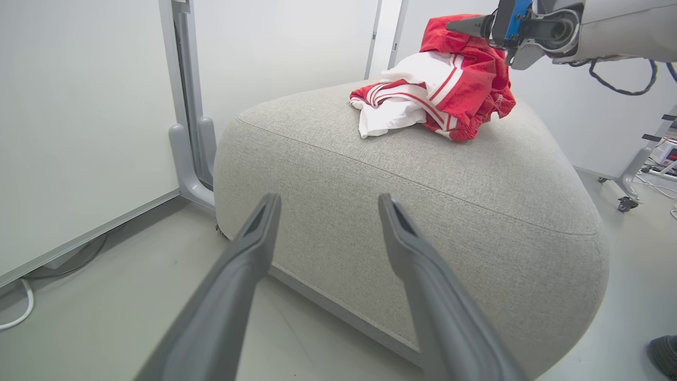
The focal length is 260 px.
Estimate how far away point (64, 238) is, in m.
0.455
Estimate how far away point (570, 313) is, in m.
0.243
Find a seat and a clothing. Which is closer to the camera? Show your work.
Seat: pixel (423, 201), depth ≈ 28.1 cm
Clothing: pixel (449, 79), depth ≈ 31.0 cm
Comparison: 28.1 < 31.0
Closer to the camera: seat
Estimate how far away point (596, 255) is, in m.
0.240
